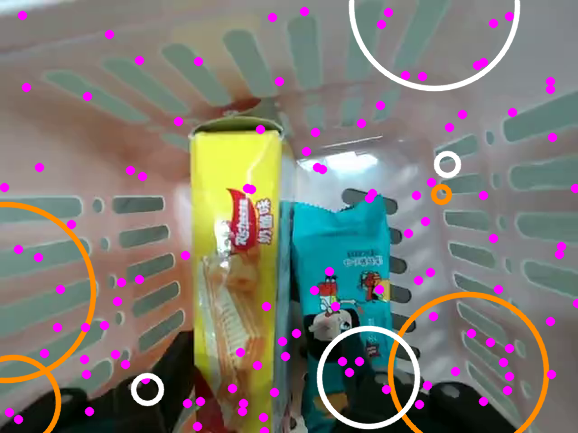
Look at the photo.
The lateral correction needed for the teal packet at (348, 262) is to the right.
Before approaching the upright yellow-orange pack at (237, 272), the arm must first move 1 centimetre left and 4 centimetres up.
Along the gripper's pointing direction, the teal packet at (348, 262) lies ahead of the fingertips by 3 centimetres.
